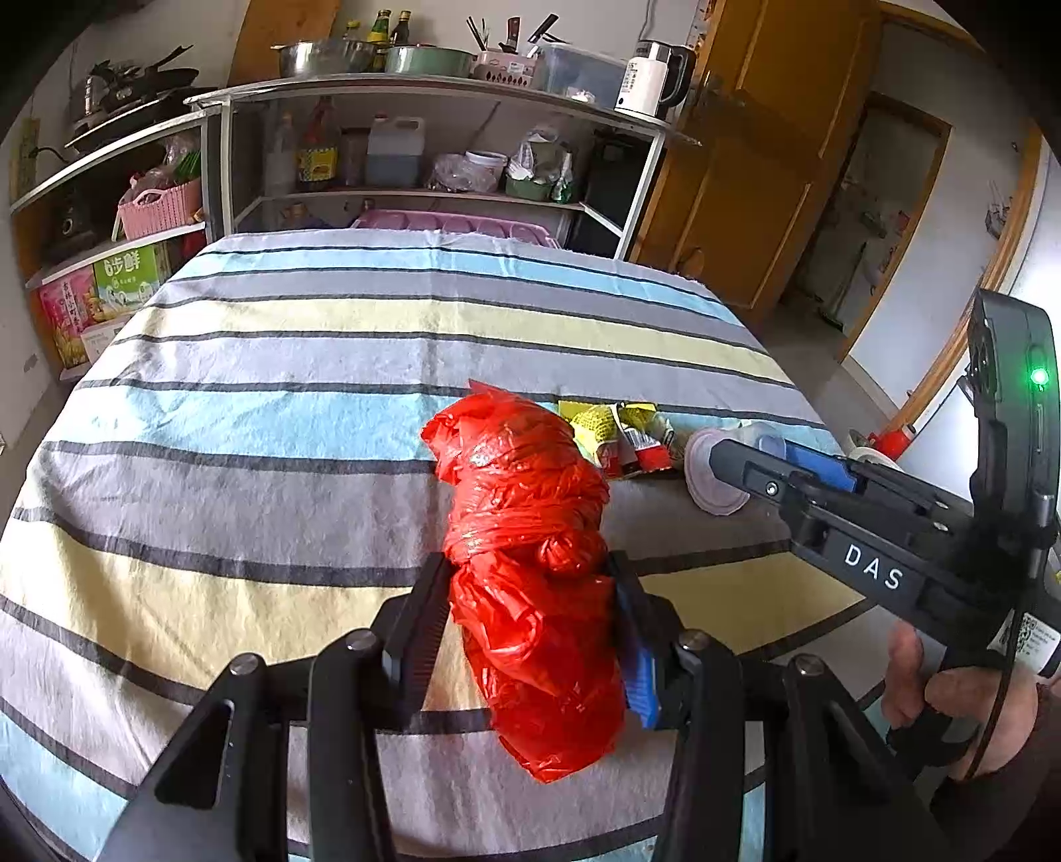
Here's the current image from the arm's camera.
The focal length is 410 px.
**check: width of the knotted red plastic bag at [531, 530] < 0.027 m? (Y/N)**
N

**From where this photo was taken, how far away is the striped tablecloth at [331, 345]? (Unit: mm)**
About 214 mm from the camera.

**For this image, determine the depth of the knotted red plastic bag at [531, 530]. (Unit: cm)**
9.8 cm, roughly.

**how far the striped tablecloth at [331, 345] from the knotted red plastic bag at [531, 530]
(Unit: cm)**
It comes to 18.3 cm.

